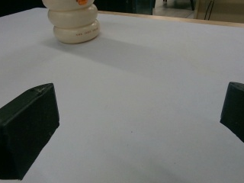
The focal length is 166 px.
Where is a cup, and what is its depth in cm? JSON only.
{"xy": [73, 20], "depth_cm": 31.9}
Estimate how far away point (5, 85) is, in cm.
24.5
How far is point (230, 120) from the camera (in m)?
0.087
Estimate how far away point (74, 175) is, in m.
0.133
